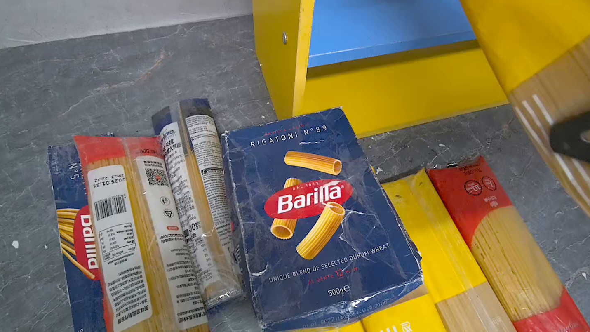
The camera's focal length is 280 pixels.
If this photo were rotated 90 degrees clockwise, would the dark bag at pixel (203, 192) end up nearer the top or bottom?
top
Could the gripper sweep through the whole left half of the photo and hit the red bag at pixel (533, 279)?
no
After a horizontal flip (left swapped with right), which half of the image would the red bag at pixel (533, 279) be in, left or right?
left
